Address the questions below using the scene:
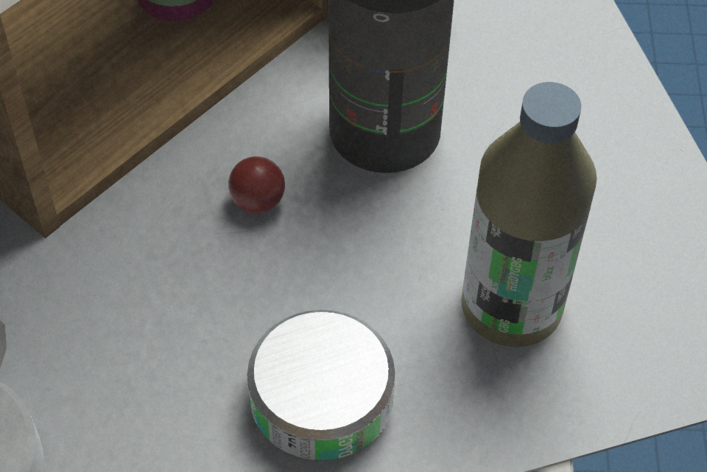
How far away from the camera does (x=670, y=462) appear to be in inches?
62.88

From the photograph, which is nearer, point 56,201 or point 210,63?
point 56,201

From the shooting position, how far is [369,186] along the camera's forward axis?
90.3cm

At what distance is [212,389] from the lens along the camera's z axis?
32.07 inches

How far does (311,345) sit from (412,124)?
0.168 metres

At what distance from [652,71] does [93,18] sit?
396 millimetres

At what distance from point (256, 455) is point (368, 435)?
67 millimetres

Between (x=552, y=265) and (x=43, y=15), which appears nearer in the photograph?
(x=552, y=265)

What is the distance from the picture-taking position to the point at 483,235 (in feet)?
2.507

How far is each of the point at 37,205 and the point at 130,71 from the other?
13.9 centimetres

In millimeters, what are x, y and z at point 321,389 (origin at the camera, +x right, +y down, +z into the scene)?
(-18, 87, 776)

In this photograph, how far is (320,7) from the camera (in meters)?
0.977

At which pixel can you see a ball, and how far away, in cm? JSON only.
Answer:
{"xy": [256, 184], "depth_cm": 86.1}

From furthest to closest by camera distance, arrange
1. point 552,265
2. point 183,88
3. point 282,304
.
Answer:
point 183,88, point 282,304, point 552,265

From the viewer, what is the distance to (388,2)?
77.9 centimetres

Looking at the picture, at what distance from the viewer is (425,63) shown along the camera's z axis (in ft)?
2.723

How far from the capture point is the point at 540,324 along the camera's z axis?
81.6cm

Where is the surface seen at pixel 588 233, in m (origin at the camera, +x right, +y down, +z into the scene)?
(0.152, -0.002, 0.883)
